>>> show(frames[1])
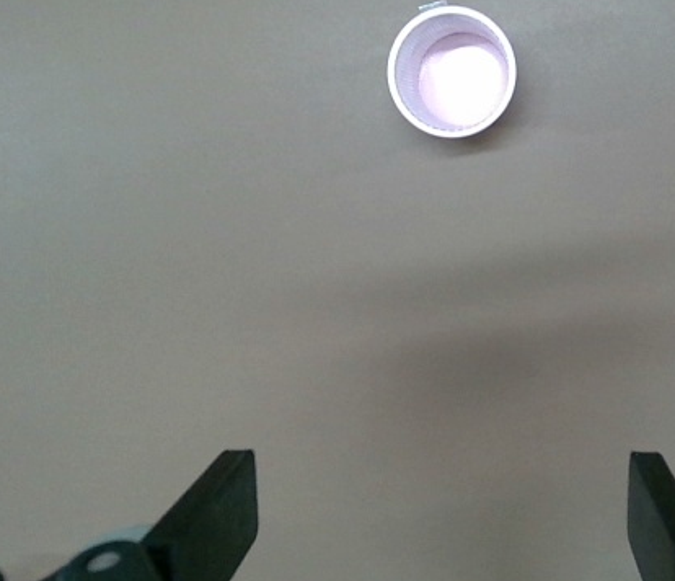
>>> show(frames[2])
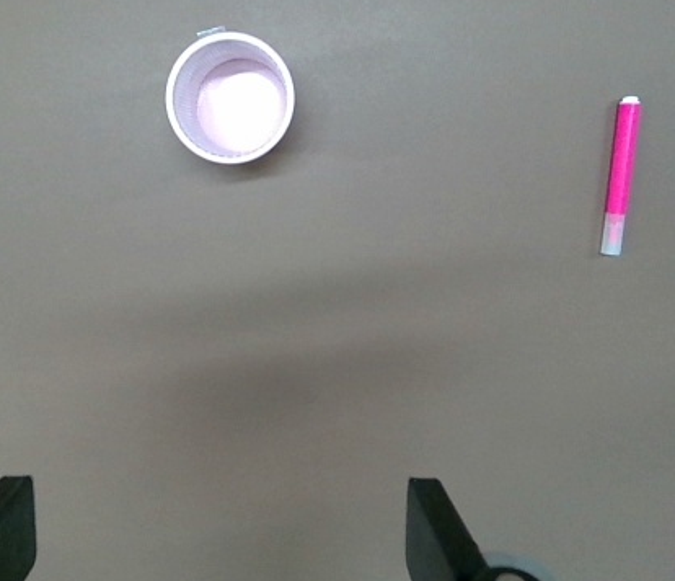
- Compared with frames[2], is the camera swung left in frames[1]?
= yes
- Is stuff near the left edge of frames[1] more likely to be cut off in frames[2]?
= yes
